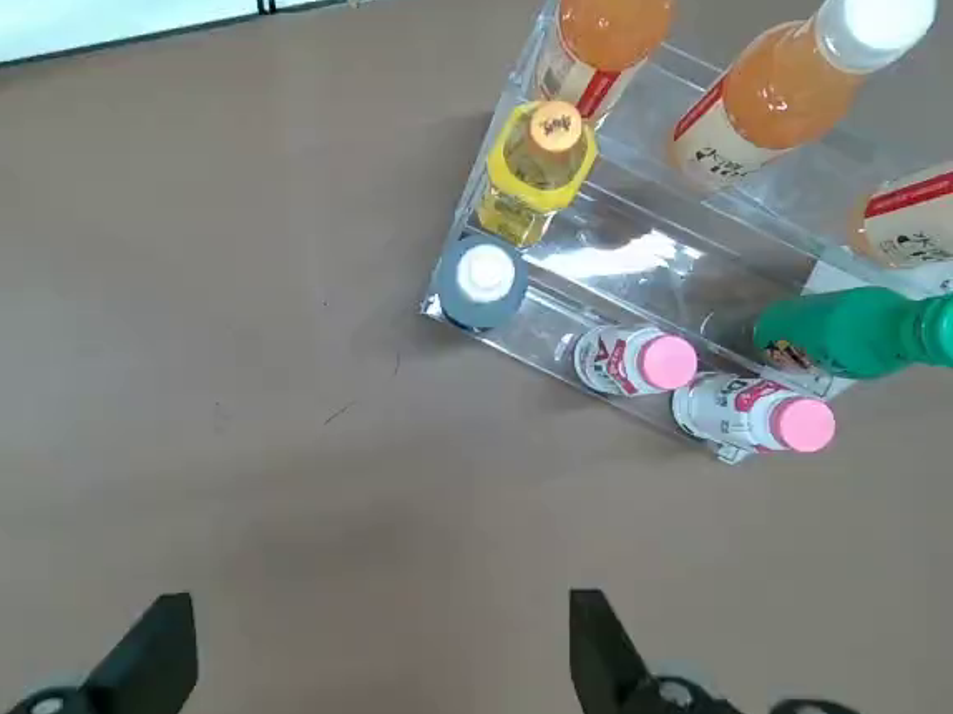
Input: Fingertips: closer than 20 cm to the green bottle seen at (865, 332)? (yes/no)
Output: No
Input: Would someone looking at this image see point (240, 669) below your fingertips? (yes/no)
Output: Yes
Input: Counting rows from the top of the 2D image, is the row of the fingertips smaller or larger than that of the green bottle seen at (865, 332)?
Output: Larger
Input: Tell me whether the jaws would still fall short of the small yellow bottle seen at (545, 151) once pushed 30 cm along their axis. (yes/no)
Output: No
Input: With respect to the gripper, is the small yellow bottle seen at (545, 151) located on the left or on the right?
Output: Right
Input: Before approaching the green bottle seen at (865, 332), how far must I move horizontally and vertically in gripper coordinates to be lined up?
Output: Right: 29.9 cm / up: 4.8 cm
